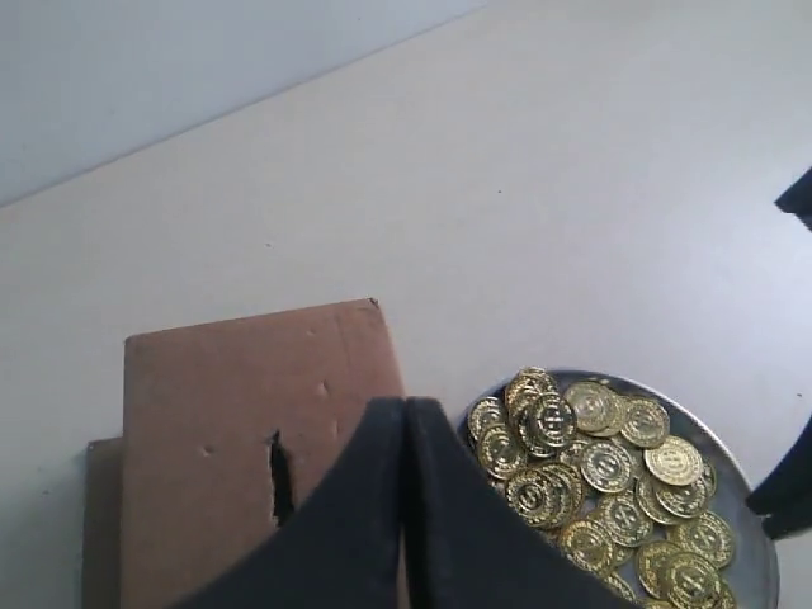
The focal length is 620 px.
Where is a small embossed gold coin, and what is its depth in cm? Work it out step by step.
Pixel: (675, 463)
Edges: (655, 475), (696, 449)
Size in the image = √((696 - 655)² + (475 - 449)²) = 49 px
Physical size ≈ 3.2 cm
Distance = focal length · physical size / size in the image = 620 · 3.2 / 49 = 40.5 cm
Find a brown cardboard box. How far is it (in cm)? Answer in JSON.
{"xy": [212, 390], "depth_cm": 30.8}
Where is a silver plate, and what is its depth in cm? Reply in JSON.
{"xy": [751, 576], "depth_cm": 36.2}
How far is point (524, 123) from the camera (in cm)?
60.7
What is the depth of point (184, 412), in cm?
30.0
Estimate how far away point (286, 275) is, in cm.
48.6
